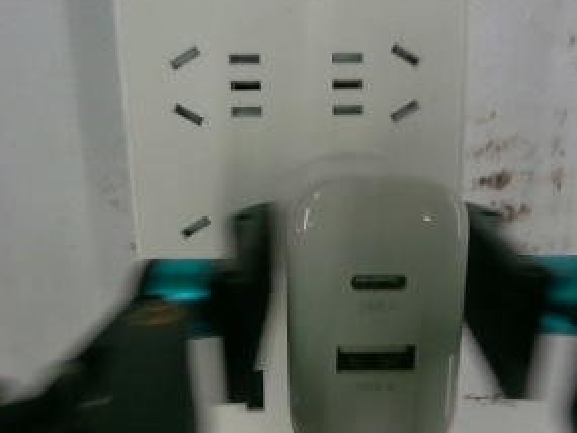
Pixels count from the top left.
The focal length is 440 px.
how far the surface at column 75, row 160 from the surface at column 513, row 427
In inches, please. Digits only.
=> 7.0
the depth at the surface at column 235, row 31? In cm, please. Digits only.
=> 10.6
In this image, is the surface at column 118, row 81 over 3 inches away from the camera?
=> yes
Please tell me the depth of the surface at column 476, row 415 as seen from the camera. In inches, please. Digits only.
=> 6.2
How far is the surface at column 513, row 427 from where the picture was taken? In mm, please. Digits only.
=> 157
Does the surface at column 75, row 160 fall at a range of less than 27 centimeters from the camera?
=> yes
